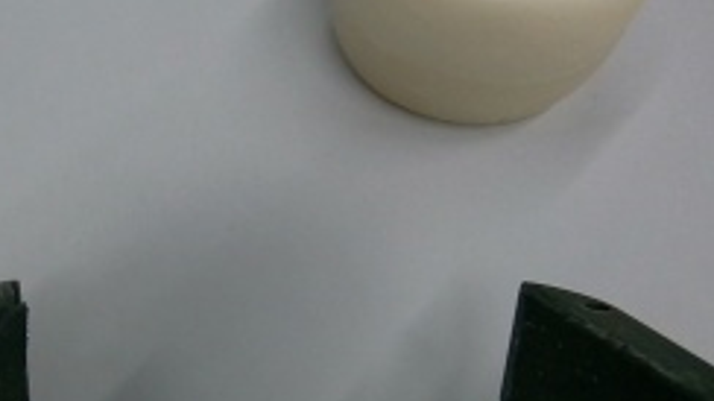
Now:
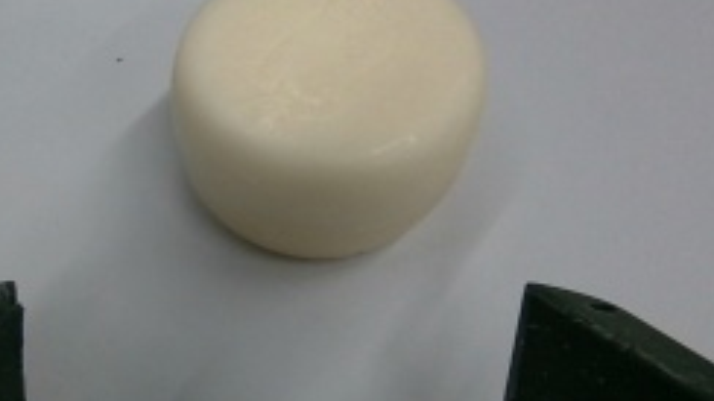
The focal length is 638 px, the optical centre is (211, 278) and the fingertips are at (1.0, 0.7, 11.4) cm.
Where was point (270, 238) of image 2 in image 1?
[416, 91]
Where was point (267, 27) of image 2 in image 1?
out of view
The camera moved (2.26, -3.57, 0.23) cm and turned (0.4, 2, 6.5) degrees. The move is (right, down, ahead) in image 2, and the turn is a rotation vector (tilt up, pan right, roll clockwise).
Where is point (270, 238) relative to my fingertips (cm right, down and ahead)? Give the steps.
Match in image 1: (416, 91)
Lens distortion: small
With the camera's turn undone = (416, 91) rotated by (-0.4, -2, -6.5) degrees = (369, 77)
Disparity in y = 77 - 238 = -161 px
Pixels from centre = 77 - 278 = -201 px
Depth = (focal length * move down - pixels from centre * move ahead) / disparity = (638 * (-3.57) - (-201) * 0.23) / (-161) = (-2277.66 - (-46.23)) / (-161) = -2231.43 / (-161) = 13.9 cm
Right of the camera = (x - centre x) * depth / focal length = (270 - 211) * 13.9 / 638 = 1.3 cm
Down from the camera = (y - centre y) * depth / focal length = (238 - 278) * 13.9 / 638 = -0.9 cm
From the fingertips = (right, down, depth) - fingertips = (1.3, -0.9, 13.9) - (1.0, 0.7, 11.4) = (0.3, -1.6, 2.5) cm
Would closing now pinch that exact spot? no
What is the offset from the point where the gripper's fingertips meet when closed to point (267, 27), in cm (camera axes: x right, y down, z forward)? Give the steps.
Match in image 1: out of view, so can't triangulate
Depth ≈ 13.0 cm
Right of the camera = (x - centre x) * depth / focal length = (267 - 211) * 13.0 / 638 = 1.1 cm
Down from the camera = (y - centre y) * depth / focal length = (27 - 278) * 13.0 / 638 = -5.1 cm
From the fingertips = (right, down, depth) - fingertips = (1.1, -5.1, 13.0) - (1.0, 0.7, 11.4) = (0.1, -5.8, 1.6) cm
Would closing now pinch that exact spot? no
